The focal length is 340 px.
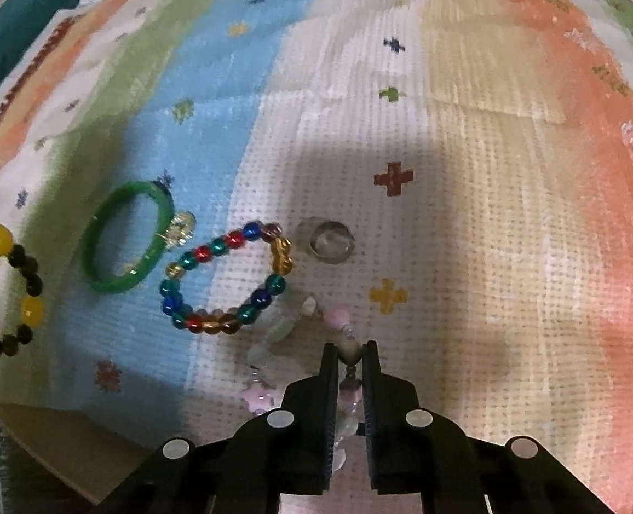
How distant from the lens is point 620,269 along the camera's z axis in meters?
0.13

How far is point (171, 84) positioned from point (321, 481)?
11.12 inches

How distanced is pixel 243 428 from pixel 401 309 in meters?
0.09

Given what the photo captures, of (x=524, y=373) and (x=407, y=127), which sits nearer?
(x=524, y=373)

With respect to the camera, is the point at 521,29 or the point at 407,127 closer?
the point at 407,127

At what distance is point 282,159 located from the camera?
179 mm

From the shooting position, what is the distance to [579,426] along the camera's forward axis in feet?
0.34

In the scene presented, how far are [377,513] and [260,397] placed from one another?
0.235 feet

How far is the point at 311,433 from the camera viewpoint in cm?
7.4

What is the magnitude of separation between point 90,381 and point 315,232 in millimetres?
155

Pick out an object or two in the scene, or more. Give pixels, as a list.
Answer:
- pale pink-and-white bead bracelet [262,392]
- multicoloured bead bracelet [224,283]
- clear ring [331,242]
- open box [55,443]
- green bangle [128,242]

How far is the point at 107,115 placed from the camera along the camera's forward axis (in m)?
0.24

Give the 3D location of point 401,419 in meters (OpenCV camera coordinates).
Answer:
(0.021, 0.041, 0.077)

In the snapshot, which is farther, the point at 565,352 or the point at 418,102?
the point at 418,102

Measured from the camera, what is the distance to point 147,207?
0.19 m

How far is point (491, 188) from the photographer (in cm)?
15.2

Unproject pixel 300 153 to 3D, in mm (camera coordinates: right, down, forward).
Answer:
(-9, -56, 177)

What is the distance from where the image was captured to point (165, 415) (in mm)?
141
